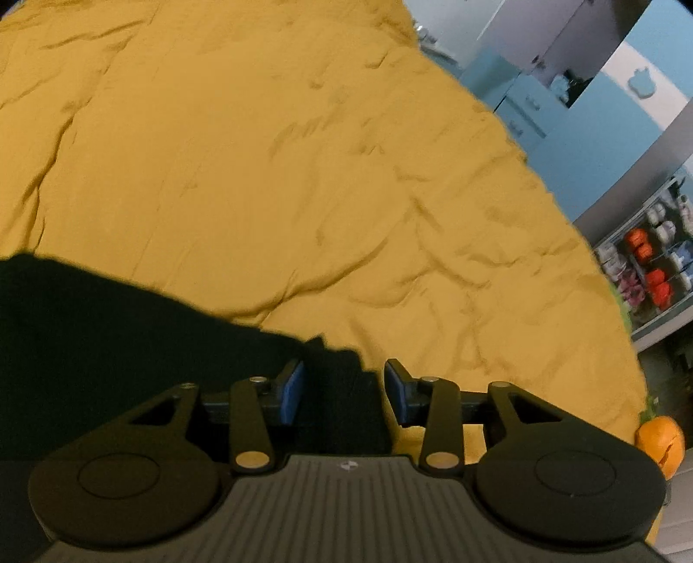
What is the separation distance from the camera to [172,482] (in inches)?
1.95

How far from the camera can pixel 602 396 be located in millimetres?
259

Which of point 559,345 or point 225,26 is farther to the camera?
point 225,26

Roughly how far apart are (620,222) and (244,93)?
1685 mm

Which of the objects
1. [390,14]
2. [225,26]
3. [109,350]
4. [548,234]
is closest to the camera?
[109,350]

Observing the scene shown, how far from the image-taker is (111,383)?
0.123 m

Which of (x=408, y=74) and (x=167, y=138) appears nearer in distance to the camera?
(x=167, y=138)

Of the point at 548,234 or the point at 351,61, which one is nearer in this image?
the point at 548,234

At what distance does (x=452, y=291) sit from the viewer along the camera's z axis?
266 mm

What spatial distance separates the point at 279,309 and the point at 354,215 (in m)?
0.113

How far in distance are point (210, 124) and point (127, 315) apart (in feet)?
0.766

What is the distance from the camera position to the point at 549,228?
1.348 ft

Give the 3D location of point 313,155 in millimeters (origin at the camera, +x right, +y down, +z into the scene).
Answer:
(-38, -133, 308)

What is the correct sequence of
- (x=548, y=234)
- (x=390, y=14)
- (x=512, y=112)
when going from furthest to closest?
(x=512, y=112), (x=390, y=14), (x=548, y=234)

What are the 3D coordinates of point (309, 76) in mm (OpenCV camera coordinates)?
(-63, -321, 417)

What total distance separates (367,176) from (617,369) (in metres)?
0.386

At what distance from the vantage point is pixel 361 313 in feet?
0.743

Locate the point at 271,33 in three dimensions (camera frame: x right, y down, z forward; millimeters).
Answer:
(-167, -532, 511)

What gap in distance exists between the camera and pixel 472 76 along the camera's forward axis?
1.579 m

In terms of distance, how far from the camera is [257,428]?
74 millimetres

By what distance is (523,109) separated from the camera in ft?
4.290

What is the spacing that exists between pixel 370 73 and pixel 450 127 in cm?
18.6

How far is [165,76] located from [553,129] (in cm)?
152.7
